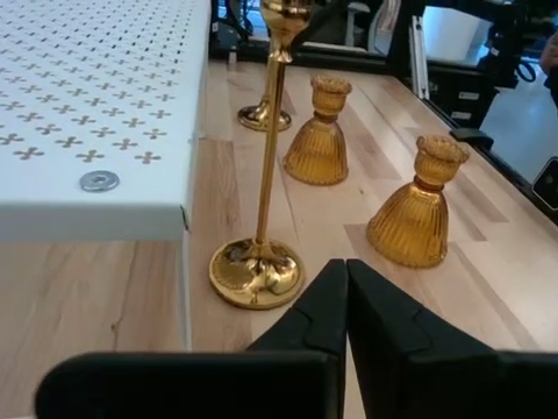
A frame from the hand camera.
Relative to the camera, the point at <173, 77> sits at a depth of 192 mm.
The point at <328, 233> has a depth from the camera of 335 mm.
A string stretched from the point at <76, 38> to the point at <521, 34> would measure 861 mm.
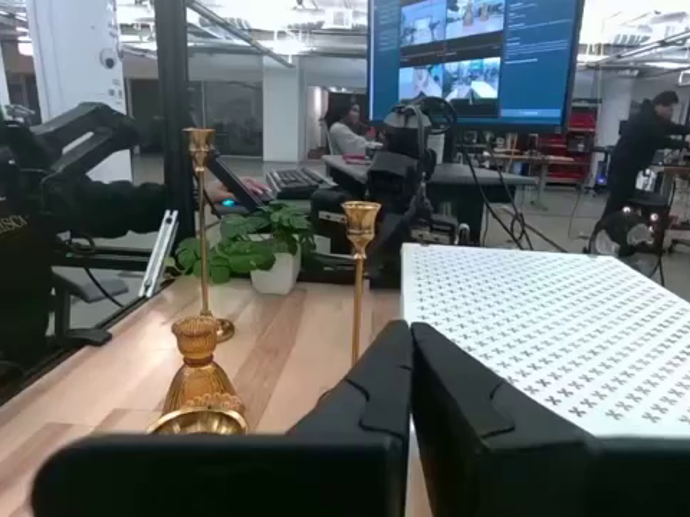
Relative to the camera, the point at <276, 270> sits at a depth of 686 mm.
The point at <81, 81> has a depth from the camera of 3341 mm.
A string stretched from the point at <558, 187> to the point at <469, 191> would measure 3887 mm.
